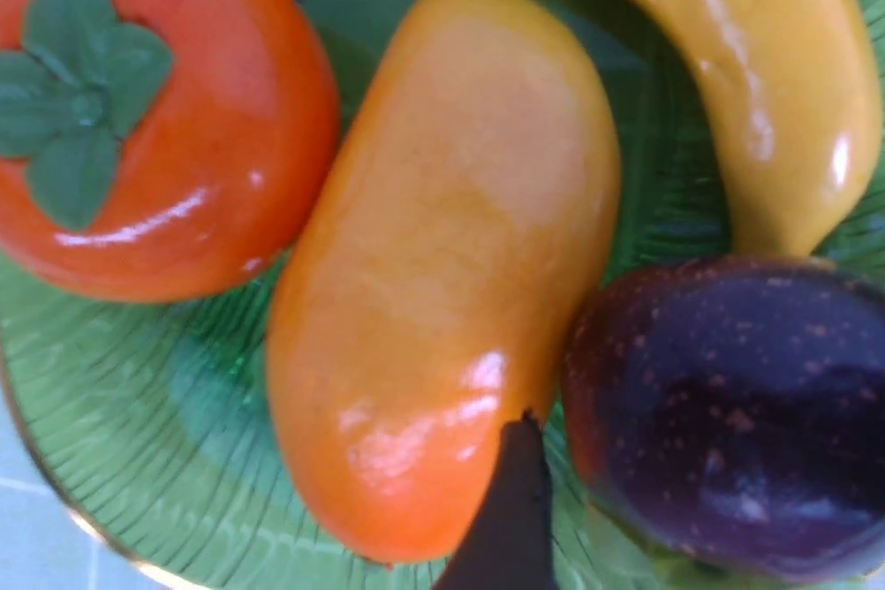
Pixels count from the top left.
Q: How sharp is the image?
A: Slightly soft and blurry
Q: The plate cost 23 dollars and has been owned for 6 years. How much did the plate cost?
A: 23 dollars
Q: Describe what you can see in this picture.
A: Several shiny fruits, including a long yellow-orange one, a red-orange one with green leaves, a yellow curved one and a dark purple one, sit on a green ribbed plate, with a dark gripper tip at the bottom.
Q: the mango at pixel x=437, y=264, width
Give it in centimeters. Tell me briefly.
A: roughly 5.1cm
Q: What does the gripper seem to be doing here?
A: Reaching toward fruit on a plate
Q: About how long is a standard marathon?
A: A standard marathon is about 42 kilometres long.
